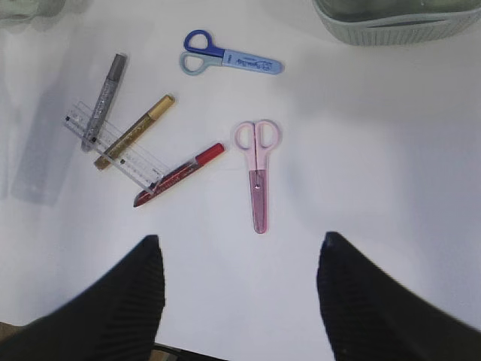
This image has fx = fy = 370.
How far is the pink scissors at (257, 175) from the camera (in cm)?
41.0
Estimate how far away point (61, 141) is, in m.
0.50
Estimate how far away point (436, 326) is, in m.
0.07
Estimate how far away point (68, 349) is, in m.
0.06
